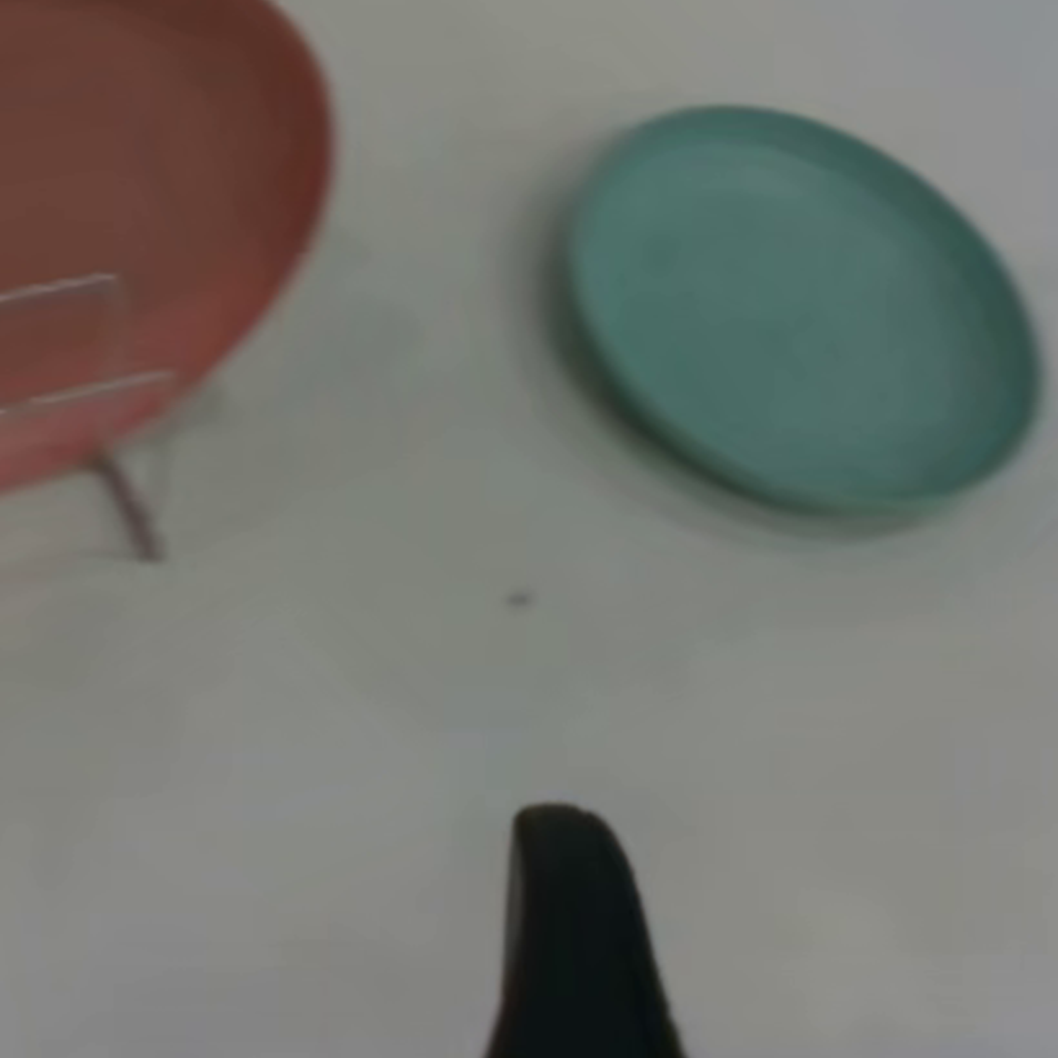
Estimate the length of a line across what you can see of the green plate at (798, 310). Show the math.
Actual span ≈ 18.7 cm
Opposite edges: (589, 189), (1016, 445)
Span in the image = √((1016 - 589)² + (445 - 189)²) = 498 px
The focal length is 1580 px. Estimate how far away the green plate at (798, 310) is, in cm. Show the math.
Distance = focal length · actual span / span in the image = 1580 · 18.7 / 498 = 59.3 cm
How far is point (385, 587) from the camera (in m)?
0.52
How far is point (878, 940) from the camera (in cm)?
50.1
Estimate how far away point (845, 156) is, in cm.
66.3
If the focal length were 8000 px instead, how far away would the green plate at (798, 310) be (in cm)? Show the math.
Distance = focal length · actual span / span in the image = 8000 · 18.7 / 498 = 300.4 cm
